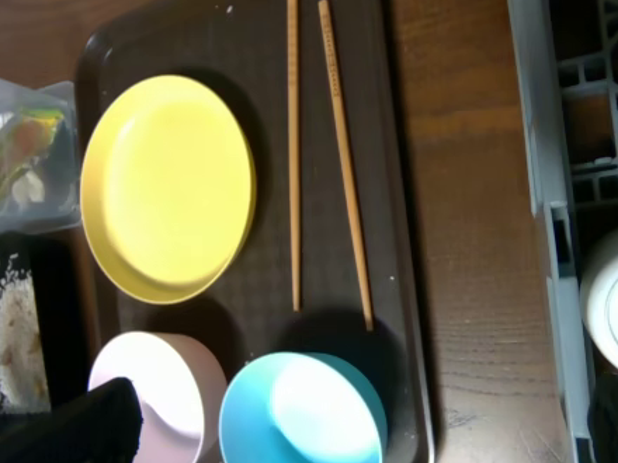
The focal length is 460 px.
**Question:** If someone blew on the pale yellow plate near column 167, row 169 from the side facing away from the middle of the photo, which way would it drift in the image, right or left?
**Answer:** Right

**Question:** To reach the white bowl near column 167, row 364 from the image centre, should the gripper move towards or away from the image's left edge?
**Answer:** Towards

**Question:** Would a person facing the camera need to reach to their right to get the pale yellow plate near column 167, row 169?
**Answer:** Yes

